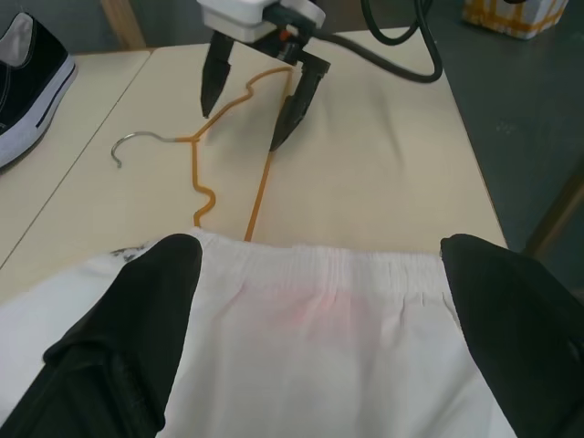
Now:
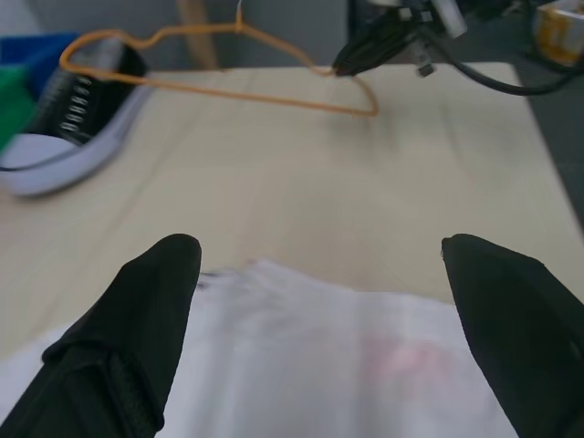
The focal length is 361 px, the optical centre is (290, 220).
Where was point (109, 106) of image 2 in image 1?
[25, 92]
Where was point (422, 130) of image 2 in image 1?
[344, 93]
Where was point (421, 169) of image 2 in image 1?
[342, 129]
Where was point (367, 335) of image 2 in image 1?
[287, 285]
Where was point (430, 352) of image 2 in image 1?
[344, 293]
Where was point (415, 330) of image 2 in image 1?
[331, 276]
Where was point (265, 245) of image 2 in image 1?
[192, 215]
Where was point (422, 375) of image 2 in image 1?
[338, 314]
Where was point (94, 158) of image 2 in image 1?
[11, 147]
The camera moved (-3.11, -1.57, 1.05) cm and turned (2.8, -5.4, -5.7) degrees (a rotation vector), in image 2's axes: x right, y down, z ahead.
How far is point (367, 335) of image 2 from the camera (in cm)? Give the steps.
Match in image 1: (287, 285)
Lens distortion: small
Corrected for the turn = (287, 285) rotated by (-2.8, 5.4, 5.7) degrees = (314, 305)
Disparity in x = 314 - 367 = -53 px
Pixels from centre = 314 - 290 = 24 px
Depth = (focal length * move right - pixels from centre * move ahead) / disparity = (361 * (-3.11) - 24 * 1.05) / (-53) = (-1122.71 - 25.2) / (-53) = -1147.91 / (-53) = 21.7 cm
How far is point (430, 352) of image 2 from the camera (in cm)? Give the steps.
Match in image 1: (344, 293)
Lens distortion: small
Corrected for the turn = (344, 293) rotated by (-2.8, 5.4, 5.7) degrees = (371, 320)
Disparity in x = 371 - 430 = -59 px
Pixels from centre = 371 - 290 = 81 px
Depth = (focal length * move right - pixels from centre * move ahead) / disparity = (361 * (-3.11) - 81 * 1.05) / (-59) = (-1122.71 - 85.05) / (-59) = -1207.76 / (-59) = 20.5 cm
